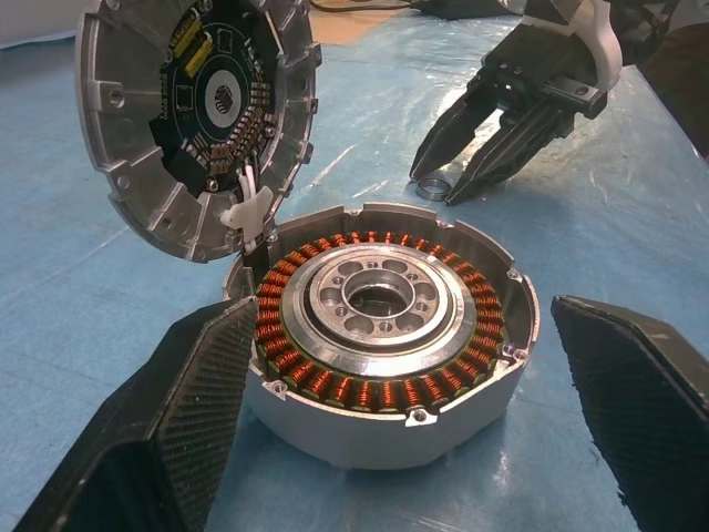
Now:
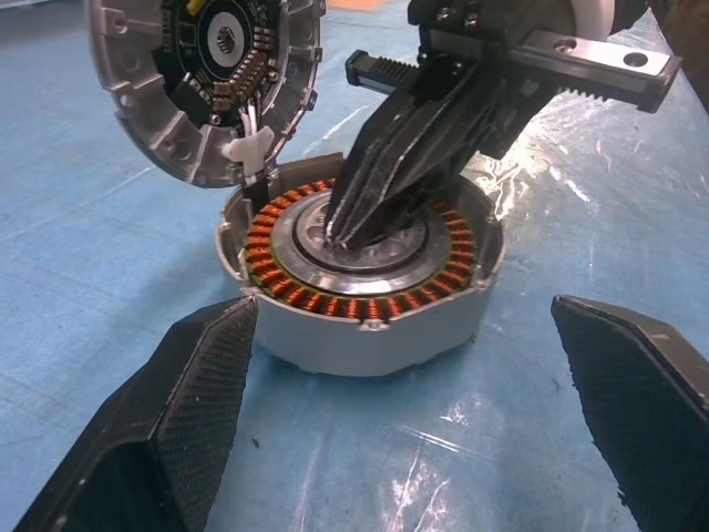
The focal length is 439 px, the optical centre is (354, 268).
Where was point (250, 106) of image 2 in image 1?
[248, 166]
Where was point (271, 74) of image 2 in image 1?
[268, 130]
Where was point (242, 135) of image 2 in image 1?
[240, 199]
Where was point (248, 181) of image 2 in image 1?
[248, 247]
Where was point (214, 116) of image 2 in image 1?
[212, 182]
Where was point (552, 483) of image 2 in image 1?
out of view
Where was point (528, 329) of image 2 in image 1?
[556, 390]
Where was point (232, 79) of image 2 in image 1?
[229, 139]
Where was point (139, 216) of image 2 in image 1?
[122, 282]
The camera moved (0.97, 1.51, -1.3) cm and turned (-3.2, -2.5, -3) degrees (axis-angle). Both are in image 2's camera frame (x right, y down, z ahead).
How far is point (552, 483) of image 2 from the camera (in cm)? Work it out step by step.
Same point in image 1: out of view, so can't triangulate
Estimated depth ≈ 12.0 cm
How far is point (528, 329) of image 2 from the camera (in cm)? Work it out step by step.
Same point in image 1: (556, 390)
Lens distortion: small
Without the rotation = (556, 390) rotated by (3.2, 2.5, 3) degrees = (570, 377)
Shift in y = 377 - 329 = 48 px
Pixels from centre = 377 - 268 = 109 px
Depth = (focal length * move down - pixels from centre * move ahead) / shift = (439 * 1.51 - 109 * (-1.3)) / 48 = (662.89 - (-141.7)) / 48 = 804.59 / 48 = 16.8 cm
